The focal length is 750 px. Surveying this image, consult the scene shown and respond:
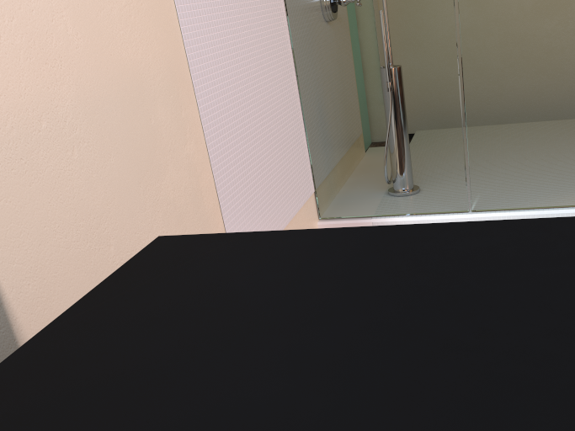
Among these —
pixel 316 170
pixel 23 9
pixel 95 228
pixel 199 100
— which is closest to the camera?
pixel 23 9

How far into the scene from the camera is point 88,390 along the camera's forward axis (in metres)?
0.72

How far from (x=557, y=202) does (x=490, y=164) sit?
0.32m

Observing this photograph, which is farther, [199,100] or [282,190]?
[282,190]

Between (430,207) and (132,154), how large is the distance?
1728 mm

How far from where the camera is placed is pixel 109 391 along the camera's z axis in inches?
27.8

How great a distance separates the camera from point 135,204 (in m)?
1.77

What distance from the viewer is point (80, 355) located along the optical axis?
0.79 metres

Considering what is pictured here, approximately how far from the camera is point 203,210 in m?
2.14

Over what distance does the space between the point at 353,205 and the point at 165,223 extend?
4.94 ft

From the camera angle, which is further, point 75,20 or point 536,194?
point 536,194

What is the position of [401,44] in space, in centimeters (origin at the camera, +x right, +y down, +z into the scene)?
(46, -68, 300)

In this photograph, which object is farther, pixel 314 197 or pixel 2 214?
pixel 314 197

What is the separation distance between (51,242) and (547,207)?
7.31 feet

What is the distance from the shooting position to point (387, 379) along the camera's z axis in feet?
2.14

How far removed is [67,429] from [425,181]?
2.65m

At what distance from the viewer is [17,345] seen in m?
1.33

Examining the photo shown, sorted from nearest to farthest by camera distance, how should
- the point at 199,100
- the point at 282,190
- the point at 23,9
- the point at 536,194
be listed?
the point at 23,9 < the point at 199,100 < the point at 282,190 < the point at 536,194

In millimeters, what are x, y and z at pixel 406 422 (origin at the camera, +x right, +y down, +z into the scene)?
(95, 166, 584)

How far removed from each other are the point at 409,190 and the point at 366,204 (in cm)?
20

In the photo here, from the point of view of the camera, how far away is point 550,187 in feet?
9.95

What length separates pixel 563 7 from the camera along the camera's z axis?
9.19 ft

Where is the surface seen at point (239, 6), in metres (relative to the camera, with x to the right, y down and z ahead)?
(-0.16, -0.69, 2.56)
